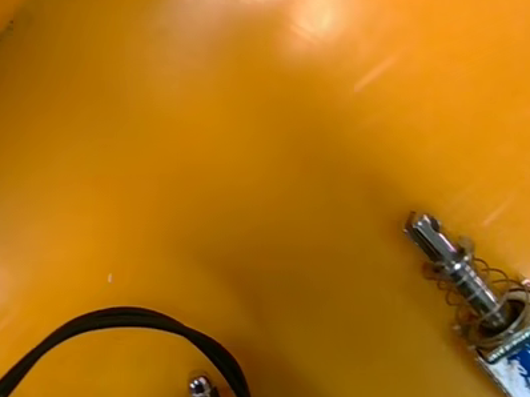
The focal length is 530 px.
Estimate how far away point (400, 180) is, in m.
0.09
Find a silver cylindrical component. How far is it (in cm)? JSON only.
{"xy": [456, 264], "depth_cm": 8.4}
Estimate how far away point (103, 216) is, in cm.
9.5
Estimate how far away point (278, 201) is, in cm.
9.3
